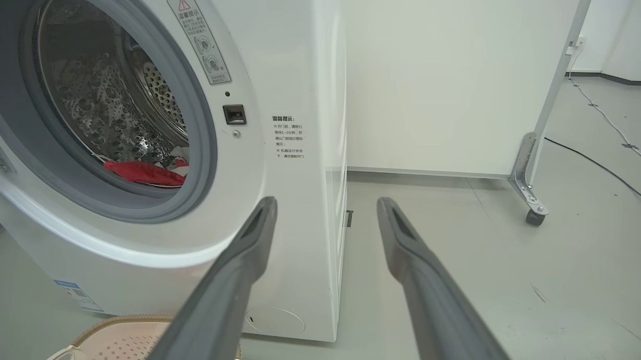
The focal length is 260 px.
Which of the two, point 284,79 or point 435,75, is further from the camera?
point 435,75

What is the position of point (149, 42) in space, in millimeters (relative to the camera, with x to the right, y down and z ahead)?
(-154, -124, 221)

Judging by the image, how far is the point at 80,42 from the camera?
444 mm

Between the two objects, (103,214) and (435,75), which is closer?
(103,214)

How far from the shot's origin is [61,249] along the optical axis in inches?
15.46

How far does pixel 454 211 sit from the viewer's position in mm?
788

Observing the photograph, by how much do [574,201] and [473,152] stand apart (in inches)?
14.63

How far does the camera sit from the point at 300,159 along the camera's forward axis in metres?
0.255

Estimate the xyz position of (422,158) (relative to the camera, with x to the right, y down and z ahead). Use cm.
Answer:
(33.3, -6.9, 83.7)

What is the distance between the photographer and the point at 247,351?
46.8 cm

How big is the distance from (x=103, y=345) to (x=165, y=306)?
10.1cm

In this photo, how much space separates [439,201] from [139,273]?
80.4 cm

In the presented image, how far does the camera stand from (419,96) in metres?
0.728

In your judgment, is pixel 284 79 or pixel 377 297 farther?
pixel 377 297

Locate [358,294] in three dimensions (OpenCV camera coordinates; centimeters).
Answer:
(8.4, 25.2, 56.3)

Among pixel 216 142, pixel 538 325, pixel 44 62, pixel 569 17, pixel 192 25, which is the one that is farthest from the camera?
pixel 569 17

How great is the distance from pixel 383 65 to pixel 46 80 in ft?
2.262

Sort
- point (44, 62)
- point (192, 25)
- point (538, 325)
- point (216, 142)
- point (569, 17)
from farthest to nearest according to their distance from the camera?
1. point (569, 17)
2. point (538, 325)
3. point (44, 62)
4. point (216, 142)
5. point (192, 25)

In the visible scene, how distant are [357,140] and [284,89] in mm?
636

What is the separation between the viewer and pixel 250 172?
28.9 cm

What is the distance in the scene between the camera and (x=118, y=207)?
35.6 centimetres

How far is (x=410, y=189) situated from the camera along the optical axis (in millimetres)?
885

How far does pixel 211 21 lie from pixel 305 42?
0.277ft
